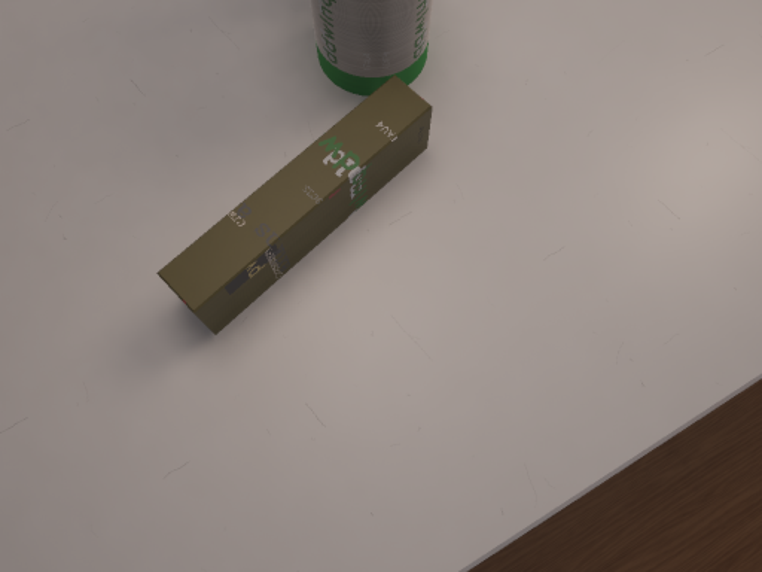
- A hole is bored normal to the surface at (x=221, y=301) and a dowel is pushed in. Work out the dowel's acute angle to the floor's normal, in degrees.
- Around 89 deg.
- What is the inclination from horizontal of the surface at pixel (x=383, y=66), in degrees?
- Around 90 deg.
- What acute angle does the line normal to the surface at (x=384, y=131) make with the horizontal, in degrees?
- Around 89 deg.
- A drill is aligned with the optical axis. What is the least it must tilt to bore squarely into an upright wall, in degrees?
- Around 71 deg.
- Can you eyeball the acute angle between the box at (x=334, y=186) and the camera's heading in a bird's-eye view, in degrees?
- Around 45 deg.
